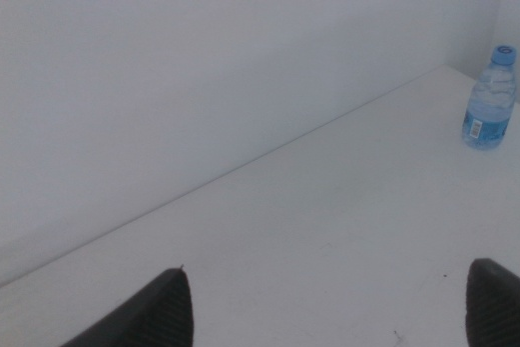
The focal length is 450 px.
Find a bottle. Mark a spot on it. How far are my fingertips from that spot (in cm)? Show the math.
Where the fingertips would meet: at (330, 298), depth ~ 11.9 cm
Bottle: at (491, 98), depth ~ 64.6 cm
Forward = object depth - fingertip depth = 64.6 - 11.9 = 52.7 cm
Right of the fingertips ~ 24.7 cm
Down from the fingertips ~ -14.7 cm
Distance = sqrt(forward**2 + right**2 + down**2) = sqrt(52.7**2 + 24.7**2 + (-14.7)**2) = 60.0 cm
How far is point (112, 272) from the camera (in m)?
0.61
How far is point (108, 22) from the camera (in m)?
0.48
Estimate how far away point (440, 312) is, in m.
0.54
